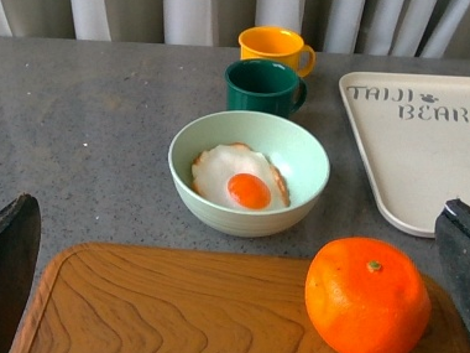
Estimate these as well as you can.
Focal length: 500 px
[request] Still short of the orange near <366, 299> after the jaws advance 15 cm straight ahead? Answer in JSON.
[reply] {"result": false}
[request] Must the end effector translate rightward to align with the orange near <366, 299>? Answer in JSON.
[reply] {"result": true}
